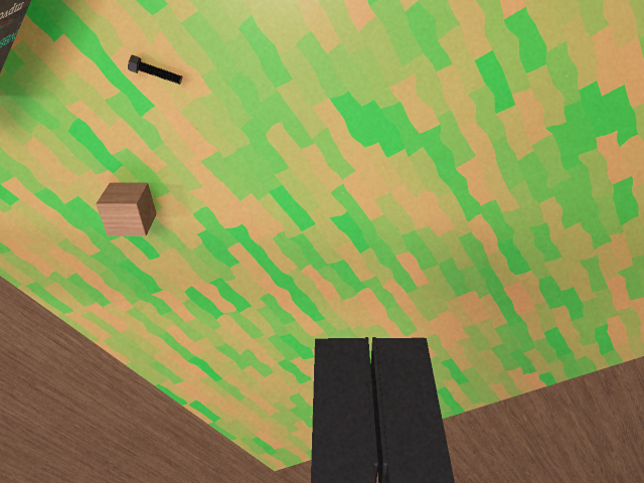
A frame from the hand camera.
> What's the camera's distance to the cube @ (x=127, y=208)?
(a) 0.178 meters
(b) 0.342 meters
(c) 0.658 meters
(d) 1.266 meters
b
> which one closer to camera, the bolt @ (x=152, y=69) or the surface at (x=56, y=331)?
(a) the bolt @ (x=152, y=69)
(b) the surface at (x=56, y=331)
a
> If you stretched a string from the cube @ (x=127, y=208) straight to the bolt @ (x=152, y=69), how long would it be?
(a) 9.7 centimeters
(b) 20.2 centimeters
a
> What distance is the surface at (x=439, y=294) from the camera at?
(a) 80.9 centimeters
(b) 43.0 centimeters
b
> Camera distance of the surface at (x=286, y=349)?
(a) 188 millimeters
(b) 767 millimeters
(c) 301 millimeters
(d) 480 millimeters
d
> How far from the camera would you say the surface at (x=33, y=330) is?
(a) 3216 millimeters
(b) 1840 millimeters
b
